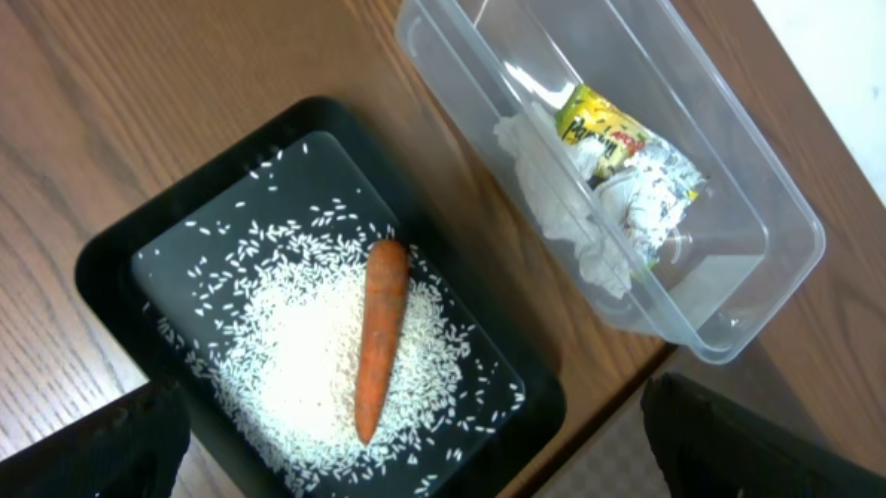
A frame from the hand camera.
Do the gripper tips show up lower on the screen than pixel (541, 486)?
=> No.
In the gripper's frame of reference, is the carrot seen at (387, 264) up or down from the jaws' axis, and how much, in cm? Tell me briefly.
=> You'd move 8.5 cm down.
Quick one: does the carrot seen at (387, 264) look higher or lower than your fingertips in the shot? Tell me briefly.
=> In the shot, the carrot seen at (387, 264) appears higher than the fingertips.
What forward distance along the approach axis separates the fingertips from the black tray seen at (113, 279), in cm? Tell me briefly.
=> 17.8 cm.
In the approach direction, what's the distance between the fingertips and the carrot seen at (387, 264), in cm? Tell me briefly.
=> The carrot seen at (387, 264) is 20.0 cm ahead.
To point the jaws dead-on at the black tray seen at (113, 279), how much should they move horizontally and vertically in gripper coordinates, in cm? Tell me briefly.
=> Move 18.1 cm left and 8.3 cm down.
